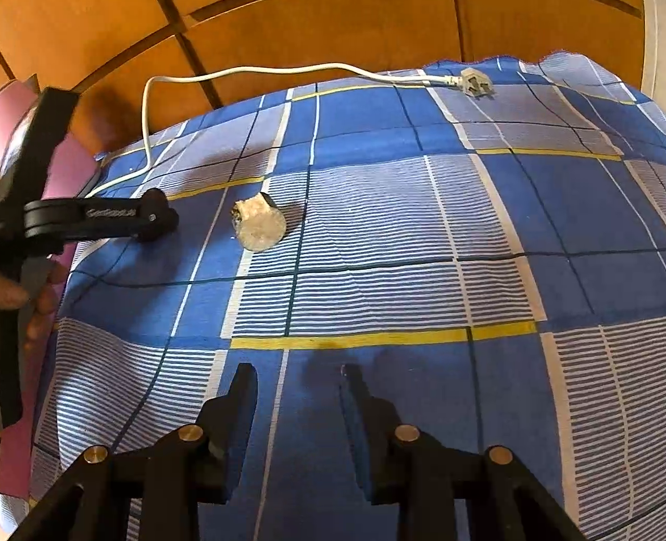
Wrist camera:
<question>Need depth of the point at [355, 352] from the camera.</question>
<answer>I'd say 0.149 m.</answer>
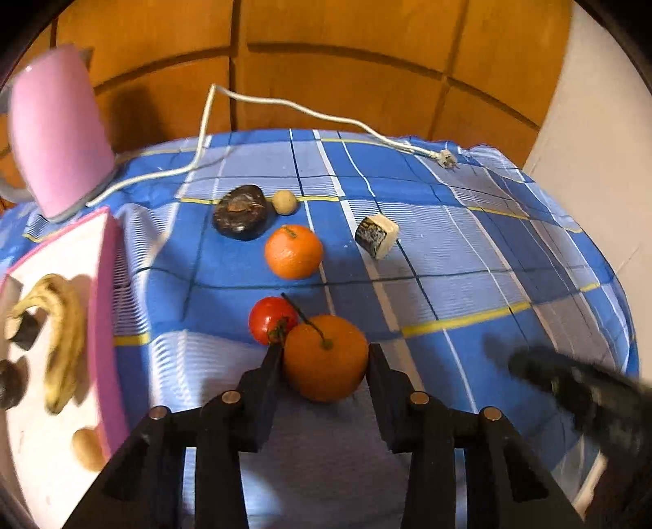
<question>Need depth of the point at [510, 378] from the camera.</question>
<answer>I'd say 0.141 m.</answer>
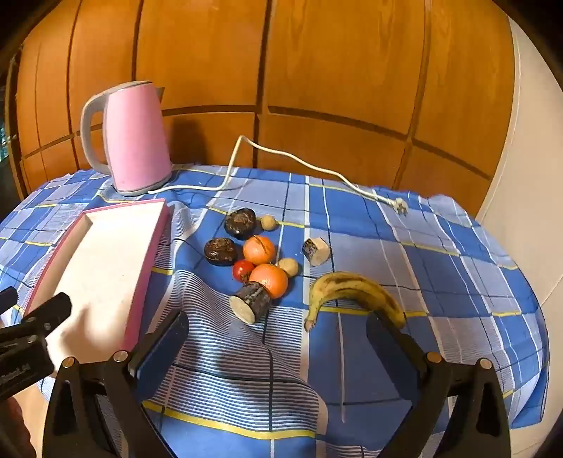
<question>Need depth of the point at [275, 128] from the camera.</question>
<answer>I'd say 0.463 m.</answer>
